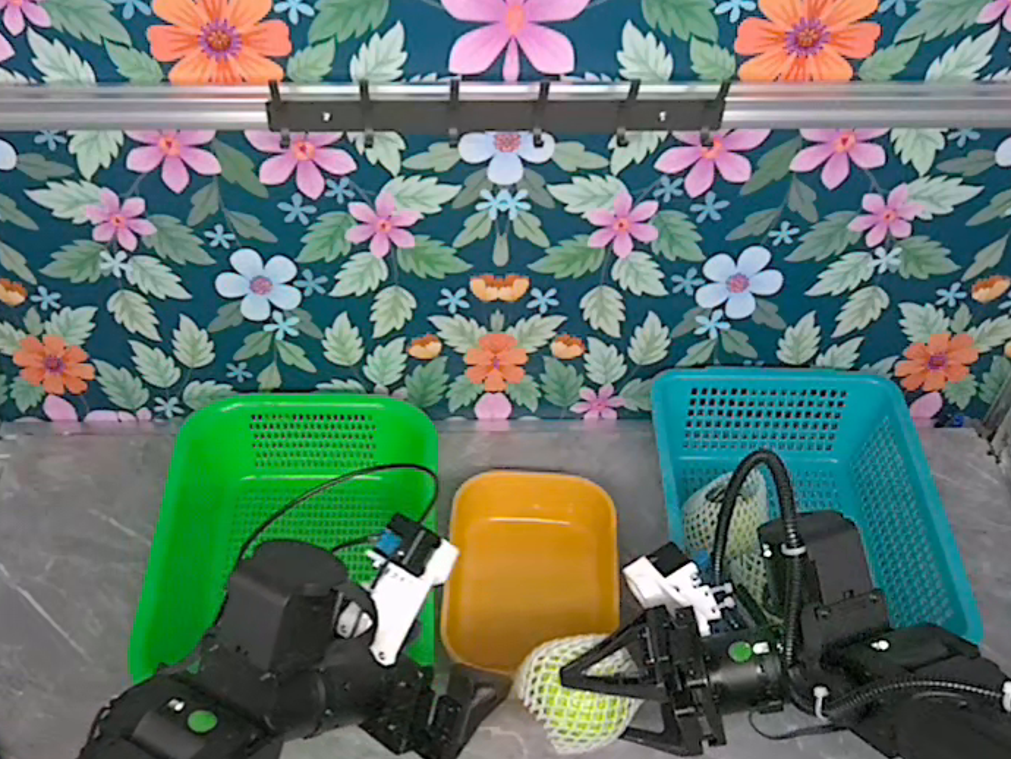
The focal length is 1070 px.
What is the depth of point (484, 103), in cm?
93.5
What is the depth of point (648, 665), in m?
0.73
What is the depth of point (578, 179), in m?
1.03
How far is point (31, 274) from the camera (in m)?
1.11
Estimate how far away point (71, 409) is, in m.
1.25
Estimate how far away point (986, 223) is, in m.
1.06
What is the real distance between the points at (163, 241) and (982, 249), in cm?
82.9
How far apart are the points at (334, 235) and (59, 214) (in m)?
0.27
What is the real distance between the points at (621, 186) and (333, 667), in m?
0.60
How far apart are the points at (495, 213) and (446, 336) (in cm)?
16.0
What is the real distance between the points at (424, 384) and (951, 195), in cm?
56.7
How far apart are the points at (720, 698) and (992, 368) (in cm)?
70.0
